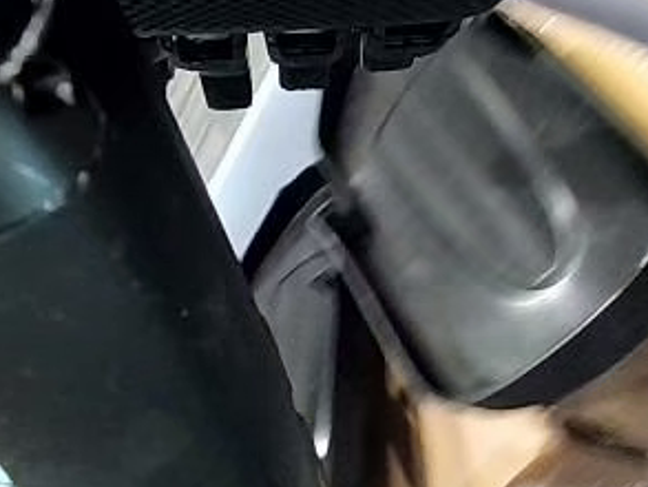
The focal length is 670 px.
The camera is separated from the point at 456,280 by 32.8 cm.
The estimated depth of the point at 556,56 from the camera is 31.9 cm.
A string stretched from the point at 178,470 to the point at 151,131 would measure 3.4 cm.
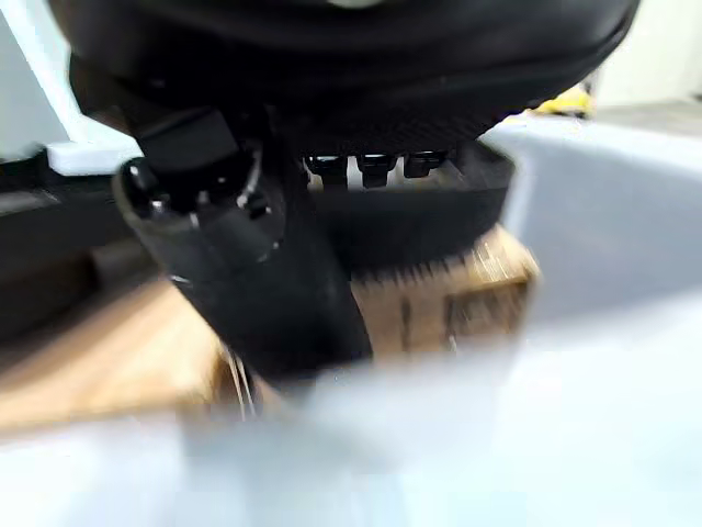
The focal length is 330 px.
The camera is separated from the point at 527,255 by 13.7 cm.
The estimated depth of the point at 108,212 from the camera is 14.5 cm.
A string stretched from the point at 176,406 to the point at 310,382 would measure 10.7 cm.
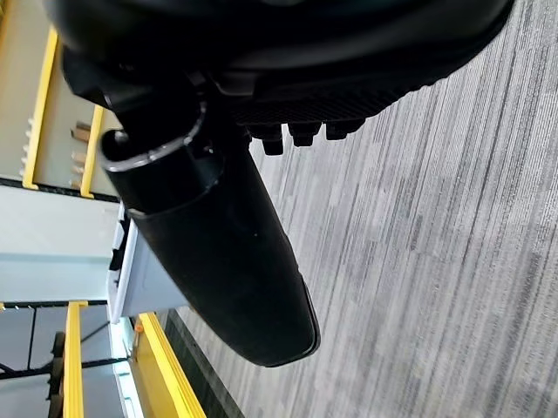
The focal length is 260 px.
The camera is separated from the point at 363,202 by 75.5 cm.
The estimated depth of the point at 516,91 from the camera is 50.8 cm.
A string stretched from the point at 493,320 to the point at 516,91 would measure 44.6 cm.
